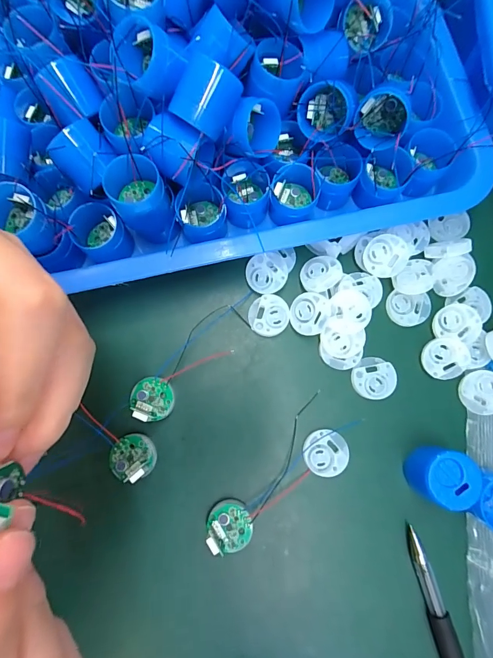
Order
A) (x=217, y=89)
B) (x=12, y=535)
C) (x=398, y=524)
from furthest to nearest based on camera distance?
(x=398, y=524), (x=217, y=89), (x=12, y=535)

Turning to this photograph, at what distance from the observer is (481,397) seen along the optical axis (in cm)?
22.4

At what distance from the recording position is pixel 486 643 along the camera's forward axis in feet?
0.654

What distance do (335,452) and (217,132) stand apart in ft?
0.630

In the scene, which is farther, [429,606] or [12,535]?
[429,606]

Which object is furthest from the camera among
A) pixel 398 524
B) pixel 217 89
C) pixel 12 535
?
pixel 398 524

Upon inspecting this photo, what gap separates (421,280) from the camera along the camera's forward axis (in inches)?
8.99

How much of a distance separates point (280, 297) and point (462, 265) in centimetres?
11.3

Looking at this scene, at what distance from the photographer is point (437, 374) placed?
0.228m

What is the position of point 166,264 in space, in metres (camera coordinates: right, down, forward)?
(-0.045, -0.037, 0.213)

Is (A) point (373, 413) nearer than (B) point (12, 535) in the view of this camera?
No

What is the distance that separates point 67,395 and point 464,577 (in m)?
0.233

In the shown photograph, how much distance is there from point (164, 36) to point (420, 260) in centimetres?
19.0

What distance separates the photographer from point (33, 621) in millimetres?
100

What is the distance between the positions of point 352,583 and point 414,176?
0.794 feet

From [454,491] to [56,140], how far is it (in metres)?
0.279

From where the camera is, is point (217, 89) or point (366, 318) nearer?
point (217, 89)

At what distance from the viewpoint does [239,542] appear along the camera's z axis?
20.6 centimetres

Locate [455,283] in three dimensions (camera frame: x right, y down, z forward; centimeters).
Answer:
(13.2, -2.8, 23.6)

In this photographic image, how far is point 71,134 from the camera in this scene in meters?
0.198

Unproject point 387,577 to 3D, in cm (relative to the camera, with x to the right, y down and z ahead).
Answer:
(7.9, 13.9, 20.9)

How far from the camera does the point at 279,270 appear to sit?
23.6cm

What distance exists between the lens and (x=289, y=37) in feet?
0.683
